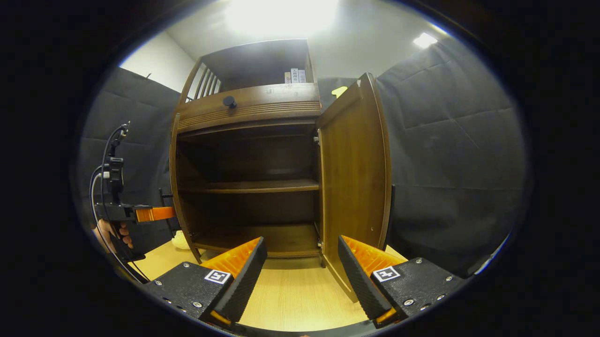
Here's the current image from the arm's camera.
(1) Figure out whether point 272,279 or point 292,214 is nearer the camera. Tell me briefly.
Solution: Point 272,279, it seems.
(2) Hey, which is nearer the camera, point 349,194 or the shoe cabinet at 248,187? Tell me briefly.
Solution: Pretty sure it's point 349,194.
(3) What distance is point 408,133 from the camera at? Report lengths in millimetres. Roughly is fine. Tell me briefly.
Solution: Point 408,133 sits about 714 millimeters away.
(4) what is distance of point 320,285 to the camera
Report lengths in millimetres. Roughly is fine. Tell me briefly.
Solution: It's about 374 millimeters away.
(5) In this picture, how far from the camera is point 210,128? Report lengths in millimetres. Roughly is fine. Tell me briefly.
Solution: Depth: 415 millimeters.
(6) Kindly provide the distance between the shoe cabinet at 248,187 and point 292,214. Report lengths in millimetres. Roughly is fine. Tell me briefly.
Solution: The distance is about 440 millimeters.
(7) Point 333,211: more than 200 millimeters from the lens or not?
Solution: yes
